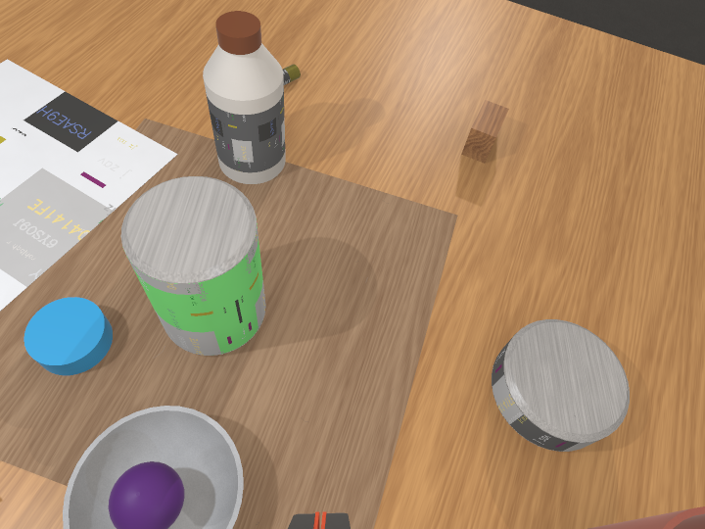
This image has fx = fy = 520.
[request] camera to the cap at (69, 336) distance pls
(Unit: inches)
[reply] 13.5
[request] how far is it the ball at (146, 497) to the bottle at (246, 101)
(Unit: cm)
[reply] 26.1
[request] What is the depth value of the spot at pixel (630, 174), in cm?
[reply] 49.6
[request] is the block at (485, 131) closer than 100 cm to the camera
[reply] Yep
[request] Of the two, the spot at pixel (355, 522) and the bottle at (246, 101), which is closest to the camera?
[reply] spot at pixel (355, 522)
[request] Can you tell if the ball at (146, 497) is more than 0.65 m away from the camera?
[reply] Nope
